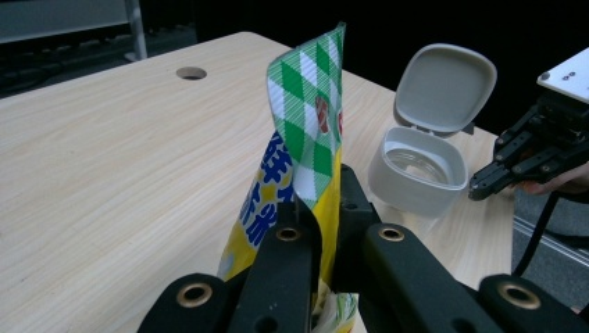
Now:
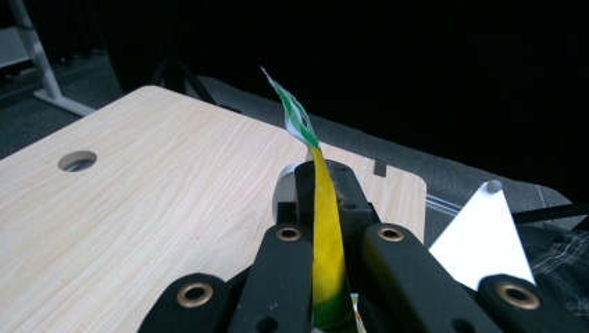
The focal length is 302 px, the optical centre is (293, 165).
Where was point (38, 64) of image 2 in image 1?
[134, 28]
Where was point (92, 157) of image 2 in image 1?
[202, 74]
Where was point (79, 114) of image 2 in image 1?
hidden
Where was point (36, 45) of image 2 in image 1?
[136, 9]
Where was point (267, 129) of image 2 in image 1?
[355, 79]
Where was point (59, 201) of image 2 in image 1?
[178, 97]
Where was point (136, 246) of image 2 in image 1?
[243, 139]
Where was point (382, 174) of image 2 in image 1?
[470, 132]
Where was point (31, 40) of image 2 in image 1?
[133, 5]
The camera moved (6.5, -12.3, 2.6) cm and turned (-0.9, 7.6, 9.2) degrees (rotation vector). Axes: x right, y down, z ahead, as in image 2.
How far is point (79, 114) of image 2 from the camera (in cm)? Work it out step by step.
Same point in image 1: hidden, so can't triangulate
Depth ≈ 160.9 cm
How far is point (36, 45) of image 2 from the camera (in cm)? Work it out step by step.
Same point in image 1: (136, 9)
Lens distortion: small
With the camera's turn undone = (136, 9) rotated by (0.9, -7.6, -9.2) degrees = (53, 22)
Parallax in y = 22 - 45 = -23 px
Pixels from centre = 22 - 165 = -143 px
Depth = (focal length × move down - pixels from centre × move ahead) / parallax = (302 × (-12.3) - (-143) × 2.6) / (-23) = (-3714.6 - (-371.8)) / (-23) = -3342.8 / (-23) = 145.3 cm
